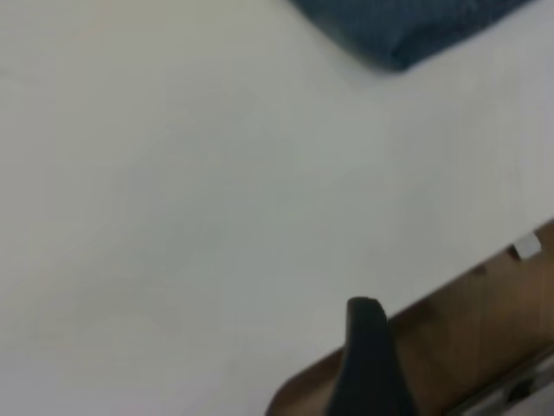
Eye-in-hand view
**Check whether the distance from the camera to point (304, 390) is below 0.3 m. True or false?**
false

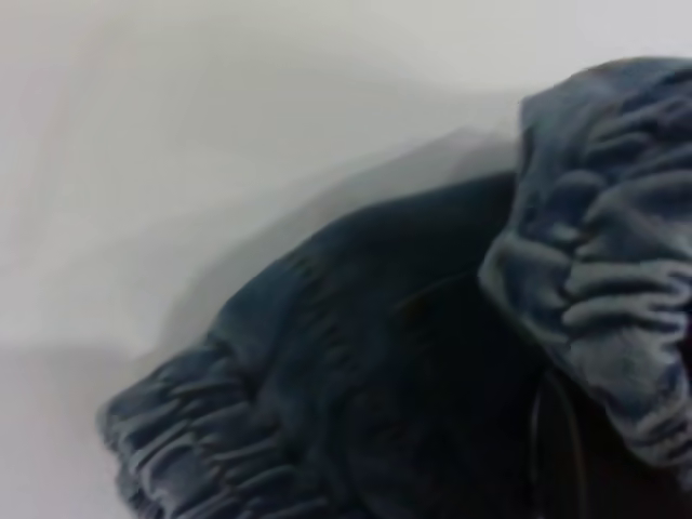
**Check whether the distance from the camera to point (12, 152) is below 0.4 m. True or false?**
true

